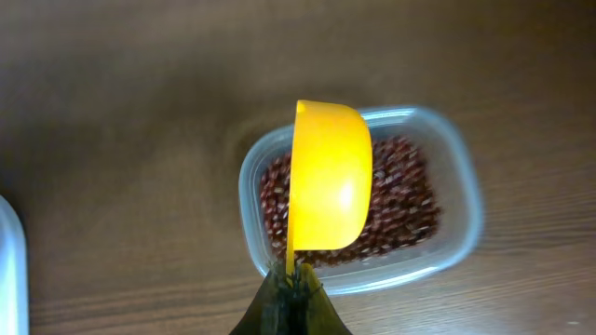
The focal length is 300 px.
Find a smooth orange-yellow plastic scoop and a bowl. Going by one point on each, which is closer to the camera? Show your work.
Smooth orange-yellow plastic scoop: at (331, 150), depth: about 10.0 cm
Bowl: at (411, 263), depth: about 20.3 cm
Depths: 10.0 < 20.3
Answer: smooth orange-yellow plastic scoop
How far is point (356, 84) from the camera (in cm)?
30.5
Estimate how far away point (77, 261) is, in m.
0.27
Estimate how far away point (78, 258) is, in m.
0.27
